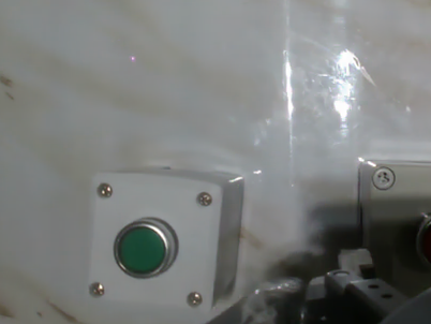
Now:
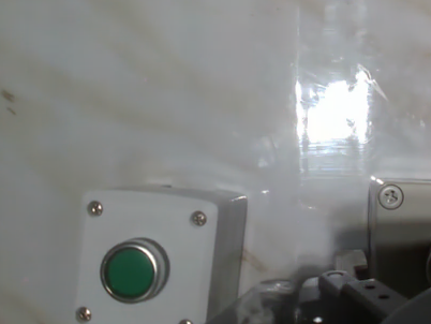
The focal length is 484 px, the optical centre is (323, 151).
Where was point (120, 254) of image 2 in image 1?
[132, 233]
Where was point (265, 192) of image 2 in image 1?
[257, 172]
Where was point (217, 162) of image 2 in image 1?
[214, 145]
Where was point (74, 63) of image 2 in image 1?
[71, 49]
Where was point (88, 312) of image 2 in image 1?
[101, 287]
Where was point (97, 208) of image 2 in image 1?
[106, 190]
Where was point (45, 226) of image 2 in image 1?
[47, 208]
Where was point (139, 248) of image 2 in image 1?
[150, 227]
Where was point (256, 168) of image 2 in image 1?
[252, 151]
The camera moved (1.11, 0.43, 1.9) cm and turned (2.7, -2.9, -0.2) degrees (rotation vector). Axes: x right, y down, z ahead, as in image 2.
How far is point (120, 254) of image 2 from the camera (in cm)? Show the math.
Same point in image 1: (132, 233)
Lens distortion: small
Without the rotation = (132, 233) rotated by (-2.7, 2.9, 0.2) degrees = (158, 254)
Parallax in x = 158 - 120 = 38 px
Pixels from centre = 158 - 323 = -165 px
Depth = (focal length * move right - pixels from centre * move ahead) / parallax = (484 * 1.11 - (-165) * 1.9) / 38 = (537.24 - (-313.5)) / 38 = 850.74 / 38 = 22.4 cm
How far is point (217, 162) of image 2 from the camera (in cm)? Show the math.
Same point in image 1: (214, 145)
Lens distortion: small
Without the rotation = (214, 145) rotated by (-2.7, 2.9, 0.2) degrees = (239, 167)
Parallax in x = 239 - 217 = 22 px
Pixels from centre = 239 - 323 = -84 px
Depth = (focal length * move right - pixels from centre * move ahead) / parallax = (484 * 1.11 - (-84) * 1.9) / 22 = (537.24 - (-159.6)) / 22 = 696.84 / 22 = 31.7 cm
